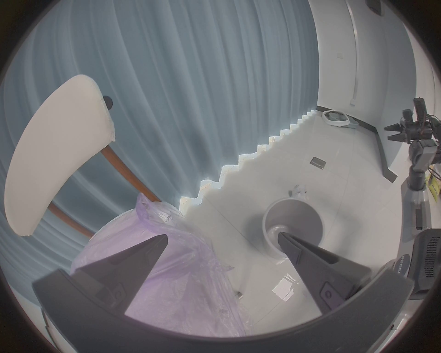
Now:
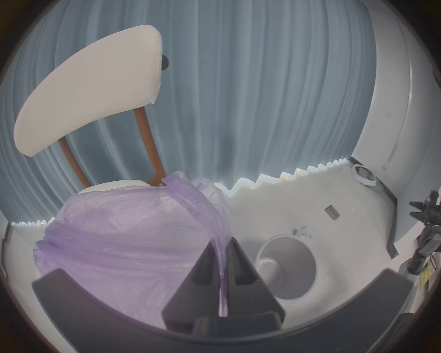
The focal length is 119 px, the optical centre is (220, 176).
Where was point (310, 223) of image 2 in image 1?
[301, 180]
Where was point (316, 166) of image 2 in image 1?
[288, 128]
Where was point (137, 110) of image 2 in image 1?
[103, 150]
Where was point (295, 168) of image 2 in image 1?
[268, 137]
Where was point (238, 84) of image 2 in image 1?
[184, 84]
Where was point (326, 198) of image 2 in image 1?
[308, 152]
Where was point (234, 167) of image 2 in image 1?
[211, 159]
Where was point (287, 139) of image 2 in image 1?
[250, 114]
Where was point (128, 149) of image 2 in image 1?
[110, 185]
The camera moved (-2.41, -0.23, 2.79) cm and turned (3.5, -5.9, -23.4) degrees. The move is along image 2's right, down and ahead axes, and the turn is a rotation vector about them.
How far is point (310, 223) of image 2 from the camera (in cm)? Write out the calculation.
Match in image 1: (301, 180)
Lens distortion: too large to triangulate
Depth by eye ~ 64.3 cm
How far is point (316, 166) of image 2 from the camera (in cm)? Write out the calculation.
Match in image 1: (288, 128)
Lens distortion: too large to triangulate
Depth by eye ~ 107.8 cm
